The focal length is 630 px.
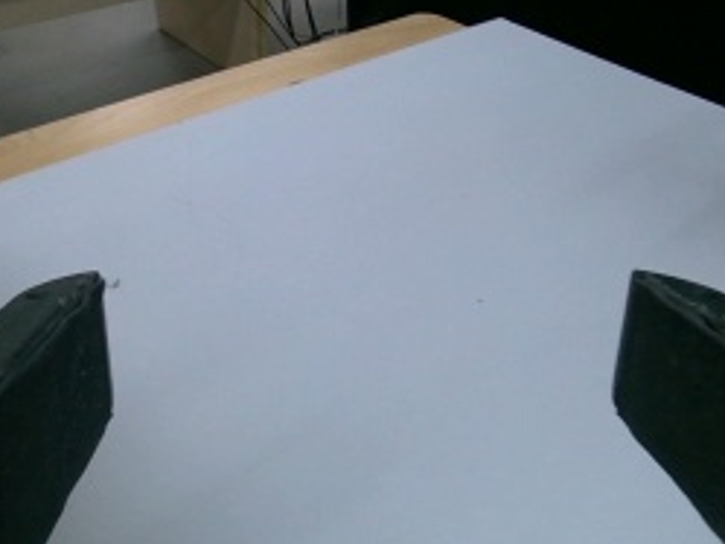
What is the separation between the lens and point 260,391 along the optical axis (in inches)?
11.97

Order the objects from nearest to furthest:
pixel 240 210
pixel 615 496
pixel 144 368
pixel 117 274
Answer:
pixel 615 496
pixel 144 368
pixel 117 274
pixel 240 210

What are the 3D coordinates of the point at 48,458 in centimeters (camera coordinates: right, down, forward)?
(-3.9, 2.3, 7.4)

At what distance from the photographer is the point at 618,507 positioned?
280mm

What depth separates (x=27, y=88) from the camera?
165.9cm

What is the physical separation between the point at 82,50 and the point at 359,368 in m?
1.904

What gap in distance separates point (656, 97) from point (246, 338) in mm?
442

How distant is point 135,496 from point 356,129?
0.328m

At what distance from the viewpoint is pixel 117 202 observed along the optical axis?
40.2 centimetres

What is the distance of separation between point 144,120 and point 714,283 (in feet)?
1.408

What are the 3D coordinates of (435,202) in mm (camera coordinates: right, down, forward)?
(48, -47, 433)

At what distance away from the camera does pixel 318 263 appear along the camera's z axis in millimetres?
378

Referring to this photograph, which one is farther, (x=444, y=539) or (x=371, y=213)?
(x=371, y=213)

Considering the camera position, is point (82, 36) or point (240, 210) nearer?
point (240, 210)

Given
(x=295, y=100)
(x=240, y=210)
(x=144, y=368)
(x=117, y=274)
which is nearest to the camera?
(x=144, y=368)

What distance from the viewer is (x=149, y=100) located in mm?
539

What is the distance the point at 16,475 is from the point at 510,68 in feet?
1.970

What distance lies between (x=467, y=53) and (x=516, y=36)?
0.076 metres

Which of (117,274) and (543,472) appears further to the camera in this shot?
(117,274)

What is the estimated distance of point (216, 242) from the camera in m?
0.382

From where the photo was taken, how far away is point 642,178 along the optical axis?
47.6 centimetres

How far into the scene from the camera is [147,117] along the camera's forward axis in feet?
1.701

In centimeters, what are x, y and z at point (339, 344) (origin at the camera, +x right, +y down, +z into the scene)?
(-1.3, 3.8, 33.2)
